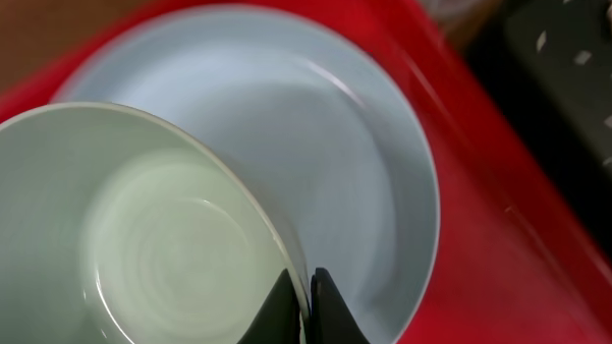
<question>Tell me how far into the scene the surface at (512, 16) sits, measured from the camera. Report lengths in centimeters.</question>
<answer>That's 17.7 centimeters.</answer>
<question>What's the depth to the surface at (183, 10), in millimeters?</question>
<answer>About 172 millimeters from the camera.</answer>
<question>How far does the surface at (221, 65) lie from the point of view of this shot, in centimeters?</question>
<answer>16.2 centimeters from the camera.</answer>
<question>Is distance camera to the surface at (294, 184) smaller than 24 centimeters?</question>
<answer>Yes</answer>
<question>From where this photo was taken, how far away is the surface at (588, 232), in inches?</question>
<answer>6.4 inches or so.</answer>
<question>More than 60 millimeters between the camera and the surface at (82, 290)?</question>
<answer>Yes</answer>
